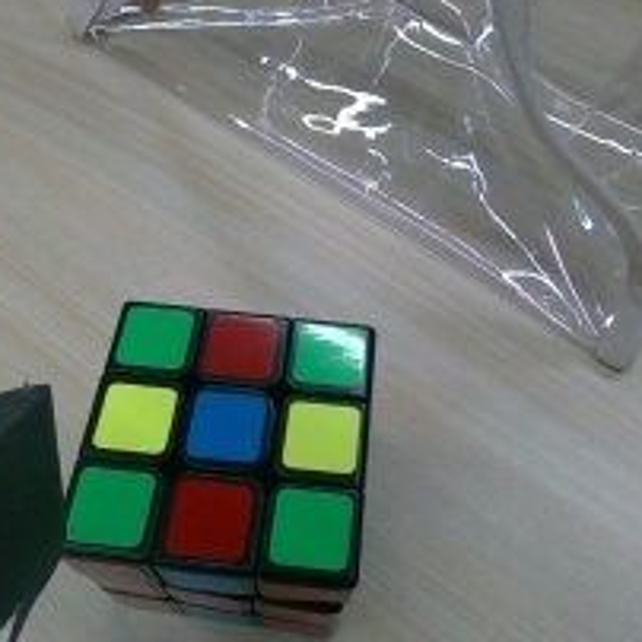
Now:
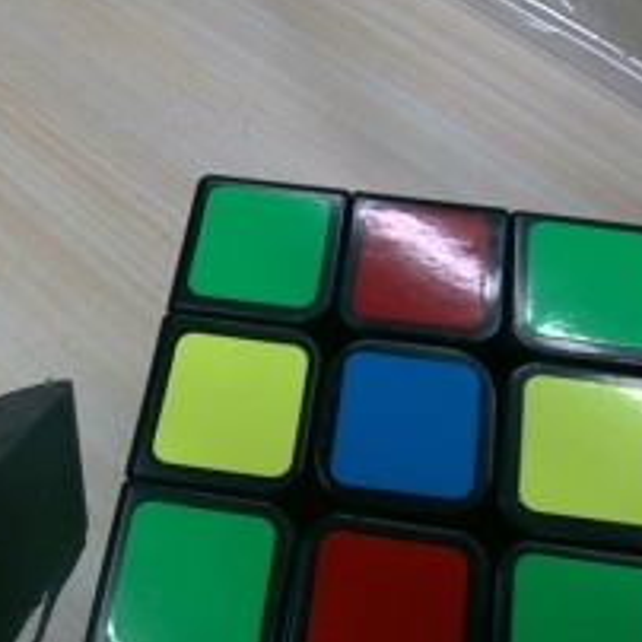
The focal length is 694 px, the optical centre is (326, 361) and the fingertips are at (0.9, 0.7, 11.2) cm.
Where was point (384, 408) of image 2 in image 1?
[216, 419]
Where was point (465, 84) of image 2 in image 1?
[316, 237]
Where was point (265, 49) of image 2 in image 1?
[182, 214]
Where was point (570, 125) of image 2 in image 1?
[387, 265]
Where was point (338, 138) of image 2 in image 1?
[229, 273]
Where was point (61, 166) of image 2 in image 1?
[37, 293]
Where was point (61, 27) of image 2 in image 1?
[41, 199]
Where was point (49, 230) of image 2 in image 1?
[27, 336]
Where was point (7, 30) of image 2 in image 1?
[3, 201]
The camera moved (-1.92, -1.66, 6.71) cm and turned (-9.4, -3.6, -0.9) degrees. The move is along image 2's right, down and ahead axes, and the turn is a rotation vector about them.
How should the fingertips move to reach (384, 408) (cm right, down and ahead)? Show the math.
Match in image 1: (216, 419)
Lens distortion: small
With the camera's turn undone = (216, 419) rotated by (9.4, 3.6, 0.9) degrees = (260, 303)
Shift in x = 260 − 384 = -124 px
Pixels from centre = 260 − 326 = -66 px
Depth = (focal length × move right − pixels from centre × move ahead) ÷ shift = (694 × (-1.92) − (-66) × 6.71) ÷ (-124) = (-1332.48 − (-442.86)) ÷ (-124) = -889.62 ÷ (-124) = 7.2 cm
Right of the camera = (x − centre x) × depth ÷ focal length = (384 − 326) × 7.2 ÷ 694 = 0.6 cm
Down from the camera = (y − centre y) × depth ÷ focal length = (408 − 361) × 7.2 ÷ 694 = 0.5 cm
Offset = (right, down, depth) − fingertips = (0.6, 0.5, 7.2) − (0.9, 0.7, 11.2) = (-0.3, -0.2, -4.0) cm
Is that point where the fingertips would close? maybe
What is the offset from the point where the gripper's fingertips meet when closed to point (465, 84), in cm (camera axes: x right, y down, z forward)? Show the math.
Match in image 1: (316, 237)
Lens distortion: small
With the camera's turn undone = (316, 237) rotated by (9.4, 3.6, 0.9) degrees = (363, 115)
Shift in x = 363 − 465 = -102 px
Pixels from centre = 363 − 326 = 37 px
Depth = (focal length × move right − pixels from centre × move ahead) ÷ shift = (694 × (-1.92) − 37 × 6.71) ÷ (-102) = (-1332.48 − 248.27) ÷ (-102) = -1580.75 ÷ (-102) = 15.5 cm
Right of the camera = (x − centre x) × depth ÷ focal length = (465 − 326) × 15.5 ÷ 694 = 3.1 cm
Down from the camera = (y − centre y) × depth ÷ focal length = (84 − 361) × 15.5 ÷ 694 = -6.2 cm
Offset = (right, down, depth) − fingertips = (3.1, -6.2, 15.5) − (0.9, 0.7, 11.2) = (2.2, -6.9, 4.3) cm
Is that point where the fingertips would close? no
